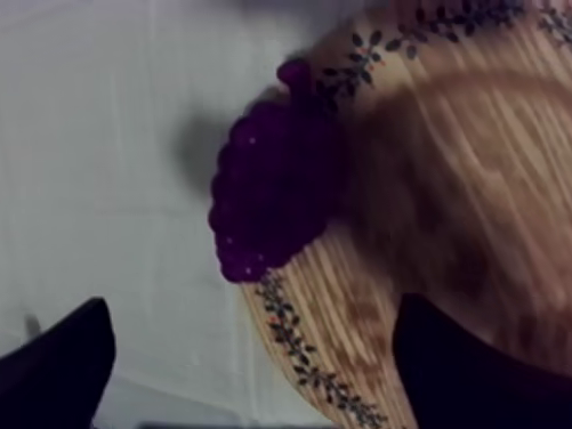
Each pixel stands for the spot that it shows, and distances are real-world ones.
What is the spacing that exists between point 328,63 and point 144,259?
0.196 meters

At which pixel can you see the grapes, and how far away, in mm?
[274, 200], 211 mm

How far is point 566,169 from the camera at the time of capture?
0.204 metres

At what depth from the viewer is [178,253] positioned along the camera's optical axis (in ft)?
1.010

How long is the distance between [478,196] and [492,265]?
4.2 cm

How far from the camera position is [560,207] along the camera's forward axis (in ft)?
0.693

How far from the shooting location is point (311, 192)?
0.213 m

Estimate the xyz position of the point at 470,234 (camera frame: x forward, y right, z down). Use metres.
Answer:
(0.235, 0.104, 0.011)

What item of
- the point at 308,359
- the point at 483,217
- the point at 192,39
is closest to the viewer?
the point at 483,217

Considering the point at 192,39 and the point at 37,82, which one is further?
the point at 37,82

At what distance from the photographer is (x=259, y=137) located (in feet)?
0.673

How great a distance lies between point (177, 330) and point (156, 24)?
22.5 centimetres

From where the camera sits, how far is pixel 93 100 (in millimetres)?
291

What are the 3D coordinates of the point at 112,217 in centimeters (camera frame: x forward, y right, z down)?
(31.9, -13.1, 0.2)

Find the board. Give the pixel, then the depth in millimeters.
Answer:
(491, 171), 220 millimeters

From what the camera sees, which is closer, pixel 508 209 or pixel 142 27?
pixel 508 209

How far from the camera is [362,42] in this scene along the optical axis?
21.7 cm

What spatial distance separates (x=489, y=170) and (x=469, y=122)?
0.028m

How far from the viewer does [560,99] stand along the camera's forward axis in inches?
7.59
